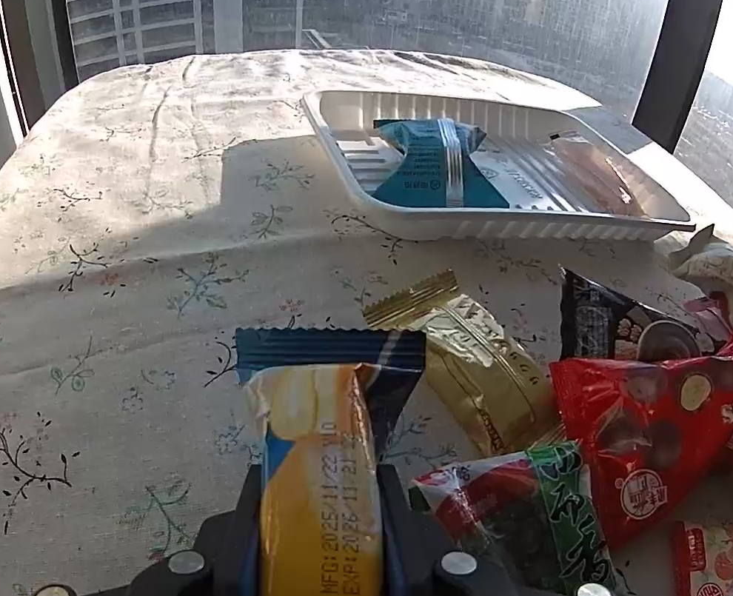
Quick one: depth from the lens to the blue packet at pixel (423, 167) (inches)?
approx. 10.1 in
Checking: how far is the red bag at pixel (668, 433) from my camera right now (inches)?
approx. 5.2 in
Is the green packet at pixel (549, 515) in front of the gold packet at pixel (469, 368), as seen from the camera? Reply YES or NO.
YES
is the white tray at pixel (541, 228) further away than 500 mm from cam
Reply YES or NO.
NO
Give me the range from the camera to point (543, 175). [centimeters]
approx. 34.8 cm
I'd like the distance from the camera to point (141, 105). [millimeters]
approx. 390 mm
